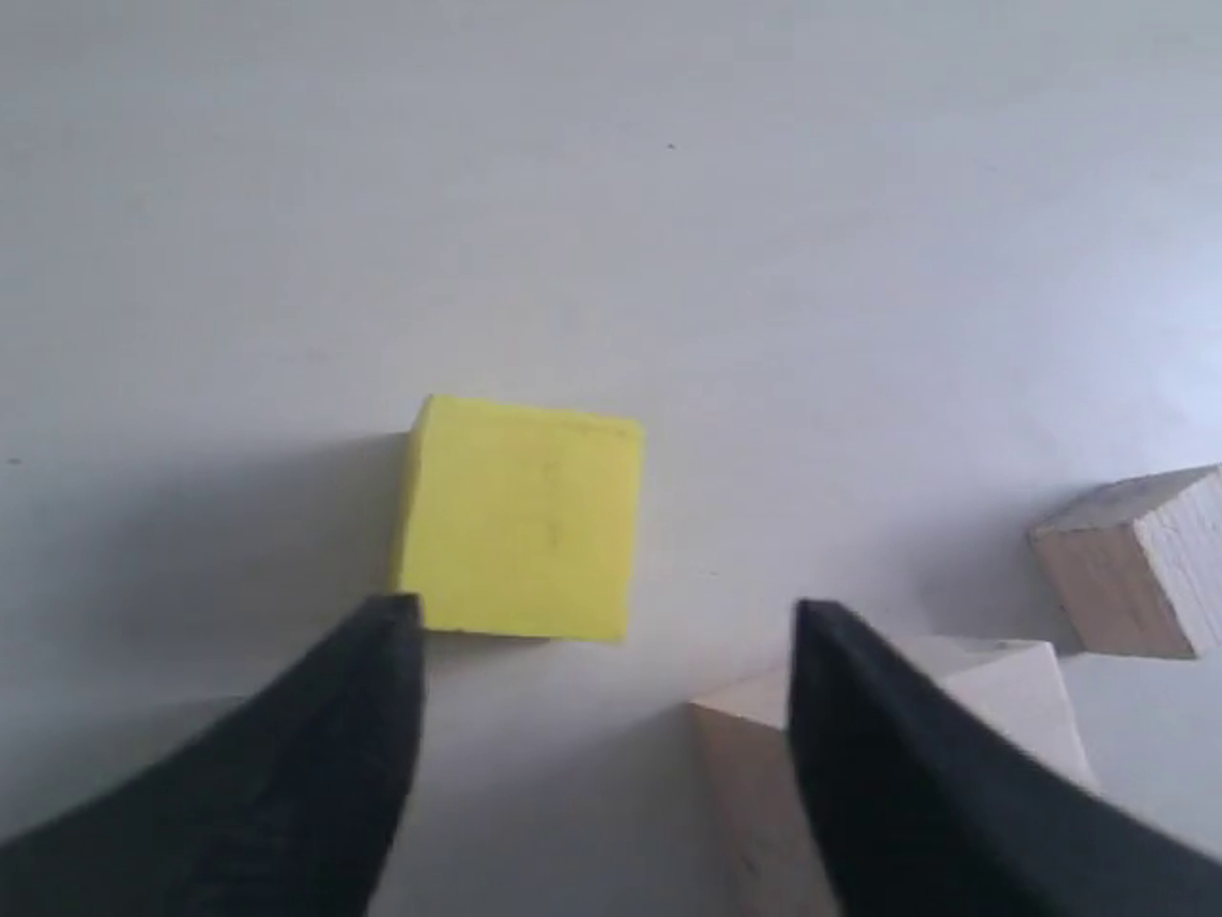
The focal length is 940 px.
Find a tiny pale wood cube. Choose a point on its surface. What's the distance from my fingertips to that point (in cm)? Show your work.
Where the fingertips would meet: pixel (620, 666), depth ≈ 12.0 cm
Tiny pale wood cube: pixel (1131, 558), depth ≈ 31.4 cm
Ahead = object depth - fingertip depth = 31.4 - 12.0 = 19.4 cm
Right of the fingertips ≈ 17.1 cm
Down from the fingertips ≈ 1.5 cm
Total distance = sqrt(ahead^2 + right^2 + down^2) = sqrt(19.4^2 + 17.1^2 + 1.5^2) = 25.9 cm
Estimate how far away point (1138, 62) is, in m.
0.416
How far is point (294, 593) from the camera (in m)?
0.279
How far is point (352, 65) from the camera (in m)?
0.317
